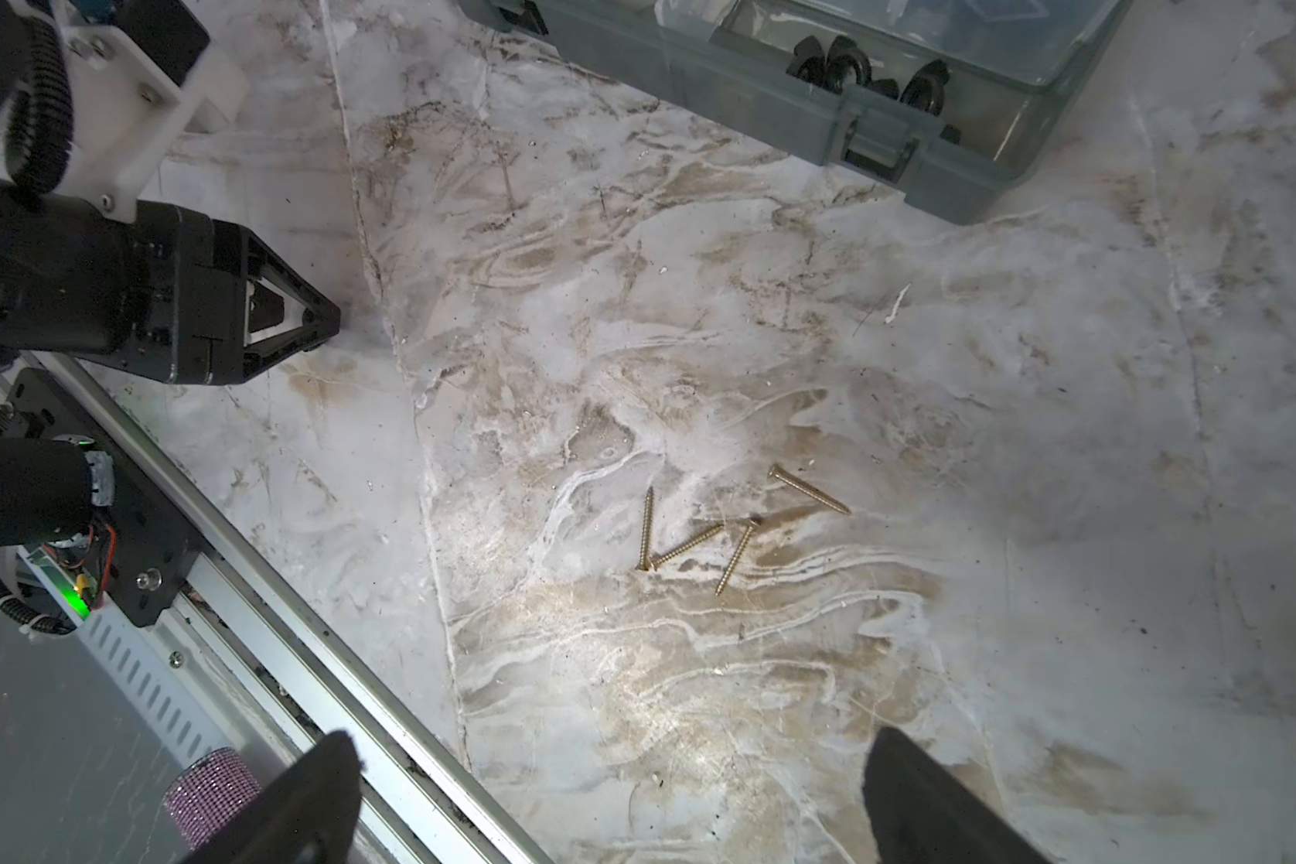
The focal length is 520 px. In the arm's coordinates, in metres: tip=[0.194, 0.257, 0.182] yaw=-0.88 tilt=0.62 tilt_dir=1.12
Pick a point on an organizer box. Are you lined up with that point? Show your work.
Organizer box: pixel (684, 71)
Where the gripper would land if it went straight down: (707, 599)
Gap right in the picture: about 0.000 m
Gap up in the picture: about 0.221 m
Picture right, in the arm's axes = (cos(yaw), sin(yaw)) = (cos(-0.88), sin(-0.88)) = (0.637, -0.771)
Picture up, in the arm's axes = (-sin(yaw), cos(yaw)) = (0.771, 0.637)
Move = gap right * picture right + gap up * picture up = 0.000 * (0.637, -0.771) + 0.221 * (0.771, 0.637) = (0.170, 0.141) m
New position = tip + move = (0.194, 0.257) + (0.170, 0.141) = (0.364, 0.398) m
Distance to move = sqrt(0.170^2 + 0.141^2) = 0.221 m
Lined up (within 0.02 m)? 0.221 >= 0.02, so no
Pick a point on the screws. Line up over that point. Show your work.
Screws: pixel (736, 556)
Where the gripper would land if it went straight down: (707, 599)
Gap right in the picture: about 0.015 m
Gap up in the picture: about 0.019 m
Picture right, in the arm's axes = (cos(yaw), sin(yaw)) = (cos(-0.88), sin(-0.88)) = (0.637, -0.771)
Picture up, in the arm's axes = (-sin(yaw), cos(yaw)) = (0.771, 0.637)
Move = gap right * picture right + gap up * picture up = 0.015 * (0.637, -0.771) + 0.019 * (0.771, 0.637) = (0.024, 0.001) m
New position = tip + move = (0.194, 0.257) + (0.024, 0.001) = (0.218, 0.258) m
Distance to move = sqrt(0.024^2 + 0.001^2) = 0.024 m
Lined up before the move (within 0.02 m)? 0.024 >= 0.02, so no
